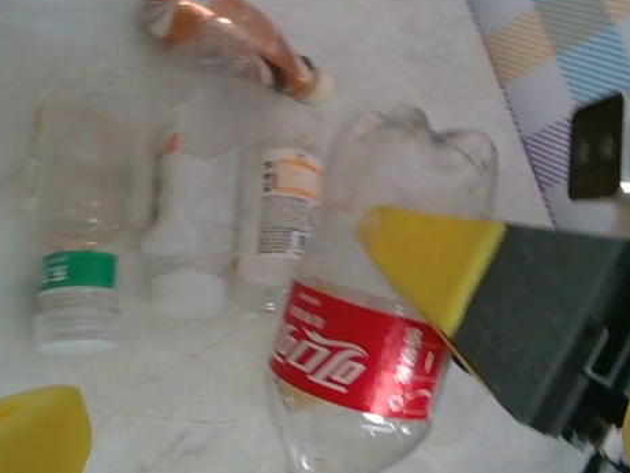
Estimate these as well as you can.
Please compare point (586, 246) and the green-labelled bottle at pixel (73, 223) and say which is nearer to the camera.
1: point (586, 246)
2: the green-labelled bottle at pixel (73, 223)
1
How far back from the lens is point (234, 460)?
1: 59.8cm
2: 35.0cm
2
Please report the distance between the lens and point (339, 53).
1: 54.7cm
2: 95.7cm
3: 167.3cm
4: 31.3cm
1
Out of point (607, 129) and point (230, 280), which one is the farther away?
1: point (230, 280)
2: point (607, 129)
1
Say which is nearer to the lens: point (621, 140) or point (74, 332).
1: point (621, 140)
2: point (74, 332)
1
